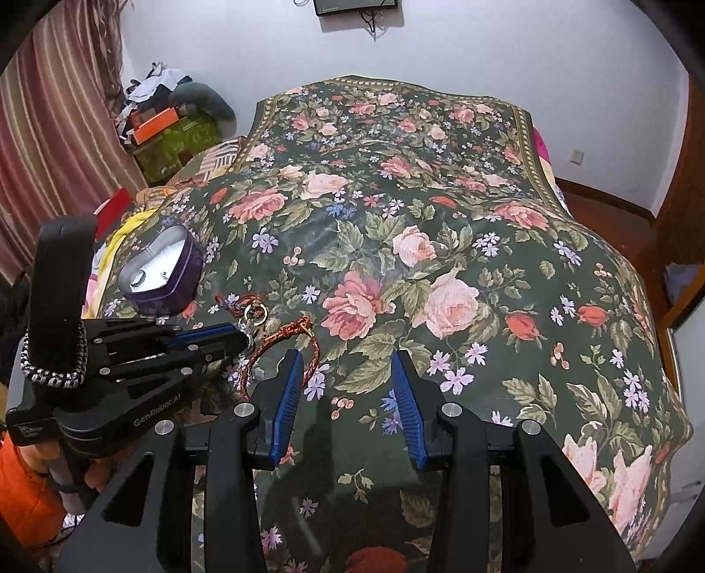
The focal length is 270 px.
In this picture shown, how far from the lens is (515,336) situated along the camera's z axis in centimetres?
11.7

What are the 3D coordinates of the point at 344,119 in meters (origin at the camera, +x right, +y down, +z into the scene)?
(0.002, -0.419, 0.571)

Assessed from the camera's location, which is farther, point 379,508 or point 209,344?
point 209,344

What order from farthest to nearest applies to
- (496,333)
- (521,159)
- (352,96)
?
(352,96) > (521,159) > (496,333)

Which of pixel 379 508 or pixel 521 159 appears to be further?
pixel 521 159

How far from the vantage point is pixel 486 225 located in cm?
18.5

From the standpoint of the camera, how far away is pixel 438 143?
0.493m

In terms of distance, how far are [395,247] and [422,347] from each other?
3.51 inches

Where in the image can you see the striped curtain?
[57, 110]

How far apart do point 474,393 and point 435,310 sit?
0.060 meters

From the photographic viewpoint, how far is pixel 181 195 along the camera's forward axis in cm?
33.8

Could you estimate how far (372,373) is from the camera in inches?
5.80

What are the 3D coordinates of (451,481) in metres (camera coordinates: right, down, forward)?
(0.026, 0.045, 0.050)

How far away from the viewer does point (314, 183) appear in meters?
0.281

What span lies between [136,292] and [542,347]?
1.063 ft

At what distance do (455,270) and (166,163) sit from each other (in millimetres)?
1707

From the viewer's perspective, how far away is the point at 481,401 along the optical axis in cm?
10.0

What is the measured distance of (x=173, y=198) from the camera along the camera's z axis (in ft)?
1.181
